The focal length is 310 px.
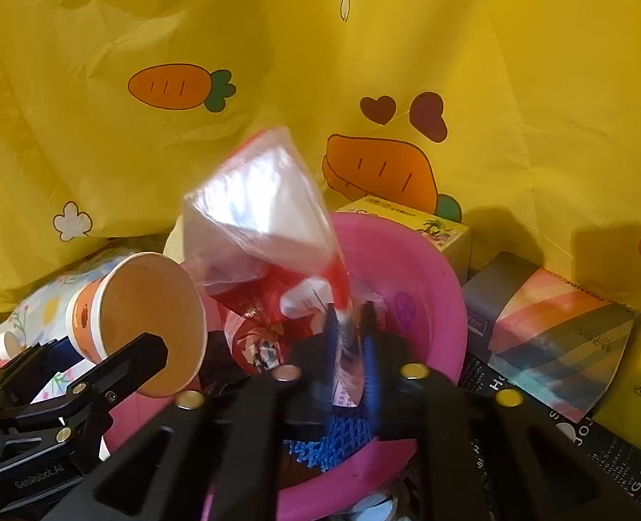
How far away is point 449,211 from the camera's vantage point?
0.982ft

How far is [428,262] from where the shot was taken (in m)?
0.172

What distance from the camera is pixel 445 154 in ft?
0.872

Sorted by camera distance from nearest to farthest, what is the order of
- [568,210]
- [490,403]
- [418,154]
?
[490,403], [568,210], [418,154]

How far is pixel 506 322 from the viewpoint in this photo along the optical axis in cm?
19.8

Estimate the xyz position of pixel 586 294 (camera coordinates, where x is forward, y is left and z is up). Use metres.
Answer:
(0.182, -0.219, -0.034)

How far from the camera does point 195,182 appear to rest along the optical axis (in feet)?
1.510

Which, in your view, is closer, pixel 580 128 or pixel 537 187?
pixel 580 128

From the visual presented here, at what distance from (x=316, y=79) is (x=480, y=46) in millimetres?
223

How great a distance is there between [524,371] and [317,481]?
19.4 centimetres

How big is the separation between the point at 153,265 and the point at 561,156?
27.3 centimetres

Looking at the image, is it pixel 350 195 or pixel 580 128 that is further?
pixel 350 195

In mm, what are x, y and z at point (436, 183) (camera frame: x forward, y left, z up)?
(296, -121, 80)

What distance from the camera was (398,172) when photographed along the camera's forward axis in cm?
33.3

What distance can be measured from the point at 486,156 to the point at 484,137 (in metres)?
0.018

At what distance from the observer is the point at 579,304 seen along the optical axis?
17.7 centimetres

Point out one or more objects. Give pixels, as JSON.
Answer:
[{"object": "slippery wrapper", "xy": [269, 232]}]

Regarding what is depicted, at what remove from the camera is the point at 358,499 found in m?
0.083
